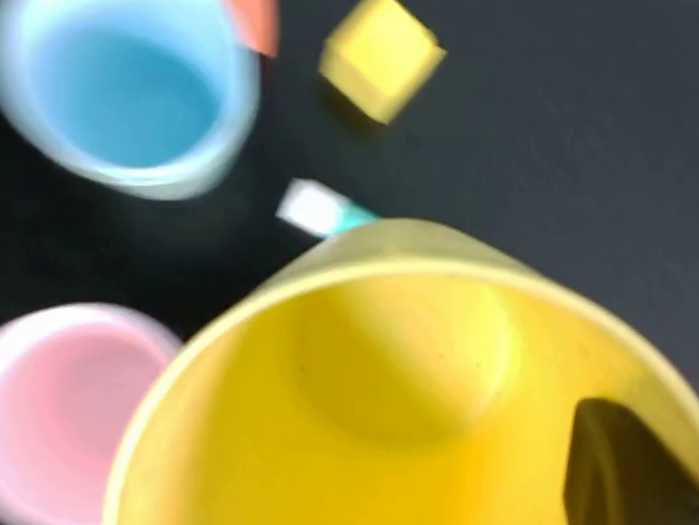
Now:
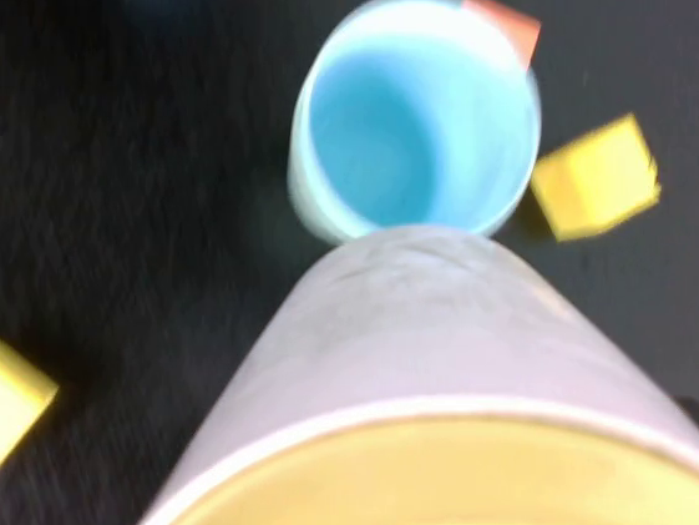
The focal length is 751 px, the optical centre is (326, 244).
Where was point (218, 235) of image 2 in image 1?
[60, 218]
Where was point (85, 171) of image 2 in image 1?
out of view
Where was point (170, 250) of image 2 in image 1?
[20, 246]
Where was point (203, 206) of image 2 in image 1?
[37, 197]
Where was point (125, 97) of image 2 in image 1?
out of view
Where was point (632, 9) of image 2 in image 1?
out of view
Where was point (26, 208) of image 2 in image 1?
out of view
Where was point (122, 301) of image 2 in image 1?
out of view
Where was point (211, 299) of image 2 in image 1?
[74, 277]
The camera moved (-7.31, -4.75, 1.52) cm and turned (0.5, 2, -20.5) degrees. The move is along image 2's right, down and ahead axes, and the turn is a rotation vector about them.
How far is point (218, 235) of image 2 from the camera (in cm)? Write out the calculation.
Same point in image 1: (60, 218)
Lens distortion: small
Corrected for the turn = (60, 218) rotated by (-0.5, -2, 20.5) degrees = (56, 127)
Parallax in x = 56 - 218 = -162 px
Pixels from centre = 56 - 326 = -270 px
Depth = (focal length × move right - pixels from centre × move ahead) / parallax = (751 × (-7.31) - (-270) × 1.52) / (-162) = (-5489.81 - (-410.4)) / (-162) = -5079.41 / (-162) = 31.4 cm
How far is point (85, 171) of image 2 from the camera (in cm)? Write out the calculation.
Same point in image 1: out of view, so can't triangulate
Estimated depth ≈ 30.7 cm
